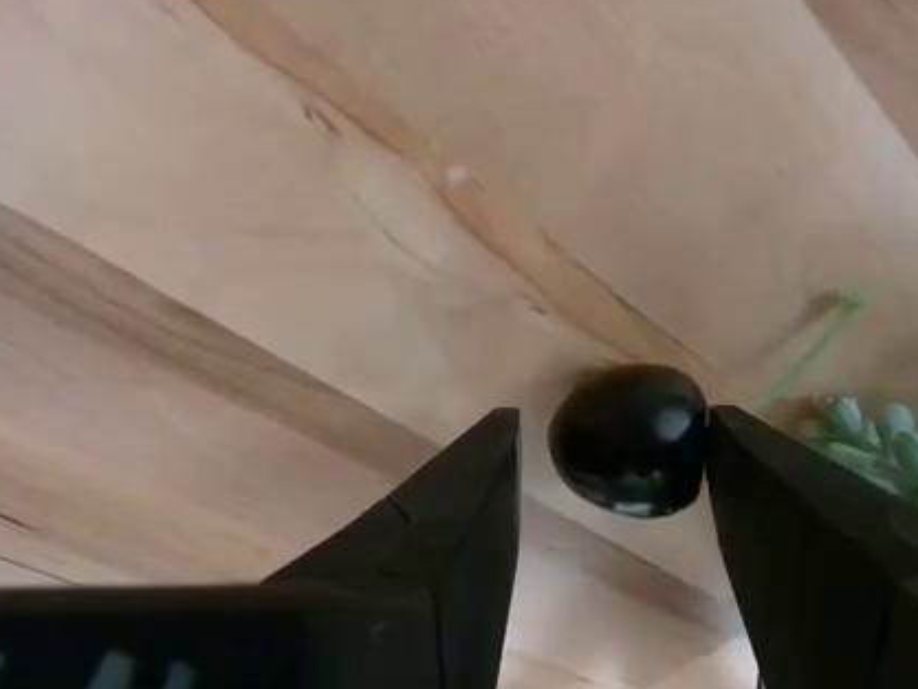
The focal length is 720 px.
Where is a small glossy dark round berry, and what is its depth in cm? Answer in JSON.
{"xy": [626, 434], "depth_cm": 11.1}
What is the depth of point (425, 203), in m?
0.101
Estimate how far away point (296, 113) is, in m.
0.091
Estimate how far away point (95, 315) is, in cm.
10.5
